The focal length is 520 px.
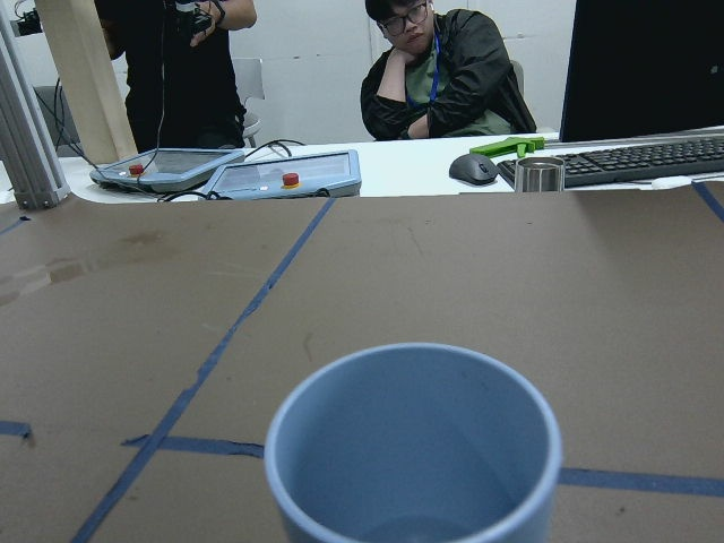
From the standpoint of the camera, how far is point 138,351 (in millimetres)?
383

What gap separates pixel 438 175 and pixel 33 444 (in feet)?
2.728

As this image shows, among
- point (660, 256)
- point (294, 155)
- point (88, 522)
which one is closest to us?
point (88, 522)

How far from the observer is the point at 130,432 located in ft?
1.004

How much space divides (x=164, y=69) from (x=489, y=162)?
112.3cm

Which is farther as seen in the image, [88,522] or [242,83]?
[242,83]

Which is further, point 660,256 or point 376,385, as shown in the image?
point 660,256

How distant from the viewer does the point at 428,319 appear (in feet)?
1.257

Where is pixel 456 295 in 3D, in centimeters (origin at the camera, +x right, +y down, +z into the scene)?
(7.3, 2.0, 40.9)

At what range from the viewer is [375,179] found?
102.7 cm

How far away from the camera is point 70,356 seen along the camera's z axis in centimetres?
38.4

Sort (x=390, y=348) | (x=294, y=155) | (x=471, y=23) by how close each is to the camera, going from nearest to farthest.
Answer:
1. (x=390, y=348)
2. (x=294, y=155)
3. (x=471, y=23)

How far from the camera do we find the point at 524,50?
2.254 meters

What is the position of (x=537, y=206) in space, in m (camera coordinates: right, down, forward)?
(0.185, -0.067, 0.556)

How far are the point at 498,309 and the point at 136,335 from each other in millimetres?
276

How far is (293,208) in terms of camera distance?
0.622 m

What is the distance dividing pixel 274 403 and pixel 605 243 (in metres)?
0.323

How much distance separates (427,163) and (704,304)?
0.769m

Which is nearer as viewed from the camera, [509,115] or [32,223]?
[32,223]

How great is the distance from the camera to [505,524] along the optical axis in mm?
132

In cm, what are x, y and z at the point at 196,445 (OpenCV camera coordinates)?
(-9.3, 9.8, 29.3)

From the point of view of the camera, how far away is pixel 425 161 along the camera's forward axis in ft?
3.619

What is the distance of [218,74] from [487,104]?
2.791ft
